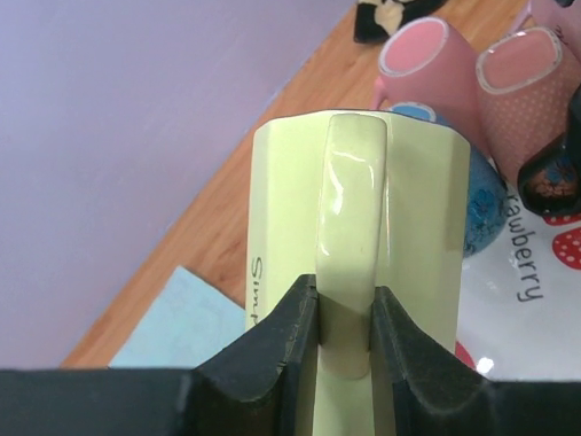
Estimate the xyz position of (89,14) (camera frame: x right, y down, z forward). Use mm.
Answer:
(-201, -206, 533)

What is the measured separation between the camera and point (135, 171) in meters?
0.611

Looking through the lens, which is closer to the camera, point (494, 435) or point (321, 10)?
point (494, 435)

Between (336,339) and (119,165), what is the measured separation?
0.521 meters

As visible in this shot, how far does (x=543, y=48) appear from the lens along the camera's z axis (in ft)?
0.901

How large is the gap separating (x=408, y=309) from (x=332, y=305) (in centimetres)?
3.3

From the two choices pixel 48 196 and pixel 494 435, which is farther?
pixel 48 196

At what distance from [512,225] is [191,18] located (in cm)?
42.6

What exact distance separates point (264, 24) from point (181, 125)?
160 mm

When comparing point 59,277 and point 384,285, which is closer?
point 384,285

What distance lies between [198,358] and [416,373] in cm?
42.5

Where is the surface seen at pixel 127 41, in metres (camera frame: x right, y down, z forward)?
(-0.172, -0.188, 0.558)

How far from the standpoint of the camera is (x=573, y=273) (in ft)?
0.979

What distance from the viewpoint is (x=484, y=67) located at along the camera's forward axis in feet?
0.978

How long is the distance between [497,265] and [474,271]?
17 mm

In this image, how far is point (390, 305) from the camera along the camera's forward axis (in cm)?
11.8

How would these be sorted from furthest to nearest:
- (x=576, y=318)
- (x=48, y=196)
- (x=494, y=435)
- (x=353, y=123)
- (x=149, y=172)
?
(x=149, y=172) → (x=48, y=196) → (x=576, y=318) → (x=353, y=123) → (x=494, y=435)

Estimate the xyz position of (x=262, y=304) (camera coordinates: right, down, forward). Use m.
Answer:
(-0.009, 0.029, 0.169)

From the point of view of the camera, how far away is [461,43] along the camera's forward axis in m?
0.342

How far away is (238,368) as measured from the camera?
82 mm

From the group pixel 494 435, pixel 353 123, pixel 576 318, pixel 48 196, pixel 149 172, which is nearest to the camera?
pixel 494 435

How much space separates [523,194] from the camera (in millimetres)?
308

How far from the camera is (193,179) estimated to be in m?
0.648
